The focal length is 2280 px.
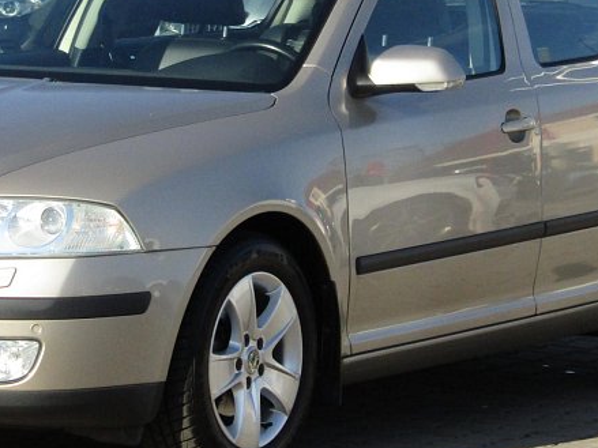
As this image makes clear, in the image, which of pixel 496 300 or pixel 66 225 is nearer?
pixel 66 225

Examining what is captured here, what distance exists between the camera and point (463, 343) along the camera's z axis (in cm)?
699

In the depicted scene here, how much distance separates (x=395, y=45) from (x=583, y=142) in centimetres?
88

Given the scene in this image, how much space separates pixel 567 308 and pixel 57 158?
7.32 feet

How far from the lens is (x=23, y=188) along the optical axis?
18.7 feet

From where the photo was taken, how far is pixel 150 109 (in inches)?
243

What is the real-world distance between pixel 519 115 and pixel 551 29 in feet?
1.67

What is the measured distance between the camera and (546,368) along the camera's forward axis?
8.47 meters

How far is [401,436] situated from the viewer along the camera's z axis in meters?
7.09

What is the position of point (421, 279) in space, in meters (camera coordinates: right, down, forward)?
(0.36, 0.16, 6.71)

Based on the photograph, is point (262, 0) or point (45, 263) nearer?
point (45, 263)

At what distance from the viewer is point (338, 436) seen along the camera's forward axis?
23.1 ft

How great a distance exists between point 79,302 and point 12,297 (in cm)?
17

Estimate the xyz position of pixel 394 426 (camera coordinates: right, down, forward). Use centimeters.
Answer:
(30, 64, 724)

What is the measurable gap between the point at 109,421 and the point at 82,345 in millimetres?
238

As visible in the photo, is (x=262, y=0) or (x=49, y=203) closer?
(x=49, y=203)

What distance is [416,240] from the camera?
667 cm

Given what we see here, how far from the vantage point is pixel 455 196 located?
6.80m

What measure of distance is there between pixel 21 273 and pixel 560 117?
2265 millimetres

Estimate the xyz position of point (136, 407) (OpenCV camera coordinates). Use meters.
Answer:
(-0.41, 0.47, 5.80)

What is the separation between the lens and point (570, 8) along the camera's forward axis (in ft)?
25.1
